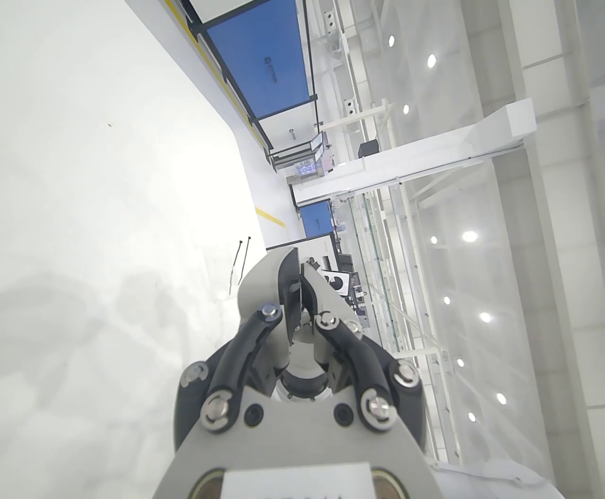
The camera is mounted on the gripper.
- nearer the camera, the surface at (462,437) or the surface at (540,260): surface at (540,260)
- closer to camera (the surface at (162,68) vs the white tabletop at (95,166)): white tabletop at (95,166)
- the surface at (231,296)-the surface at (523,389) closer to camera: surface at (231,296)
- line length the white tabletop at (95,166) to the surface at (231,296) (centimeters): 25
- the surface at (513,276) z distance from camera (centimeters): 286
- 3D dist the surface at (540,260) to the surface at (462,437) (centimeters): 418
